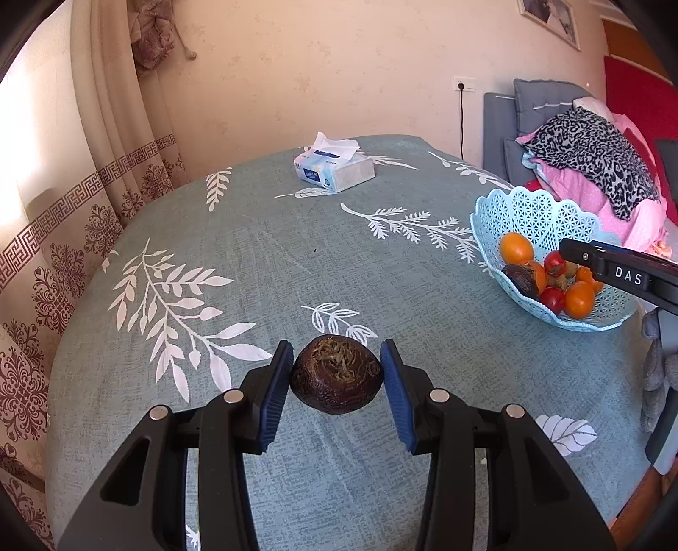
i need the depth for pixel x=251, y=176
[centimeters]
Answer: roughly 50.3 centimeters
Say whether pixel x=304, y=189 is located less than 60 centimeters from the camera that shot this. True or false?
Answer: true
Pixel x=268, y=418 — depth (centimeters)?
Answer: roughly 7.3 centimeters
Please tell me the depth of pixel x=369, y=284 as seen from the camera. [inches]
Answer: roughly 10.2 inches
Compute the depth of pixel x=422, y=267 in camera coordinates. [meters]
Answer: roughly 0.266 meters
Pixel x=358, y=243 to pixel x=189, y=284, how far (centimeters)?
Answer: roughly 22.0 centimeters
